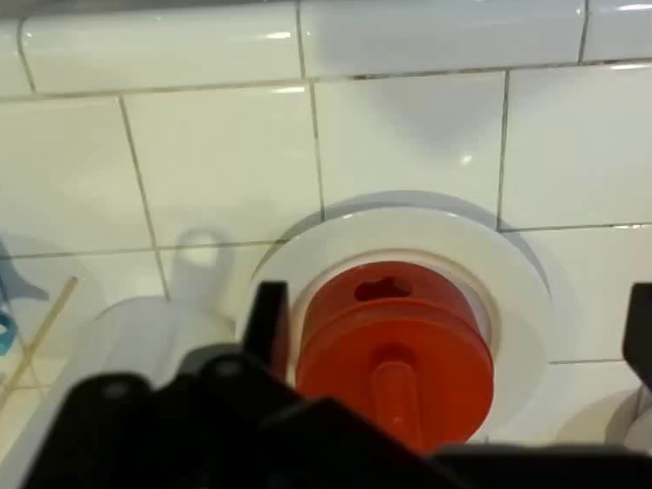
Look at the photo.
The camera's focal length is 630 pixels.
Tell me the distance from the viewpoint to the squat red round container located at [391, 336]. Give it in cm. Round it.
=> 35 centimeters
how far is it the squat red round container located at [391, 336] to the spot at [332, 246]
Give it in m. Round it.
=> 0.07 meters
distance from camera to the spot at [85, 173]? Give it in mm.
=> 395 millimeters
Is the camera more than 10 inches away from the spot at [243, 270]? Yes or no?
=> Yes
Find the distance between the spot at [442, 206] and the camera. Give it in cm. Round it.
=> 40 centimeters
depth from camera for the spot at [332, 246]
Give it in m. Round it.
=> 0.39 meters
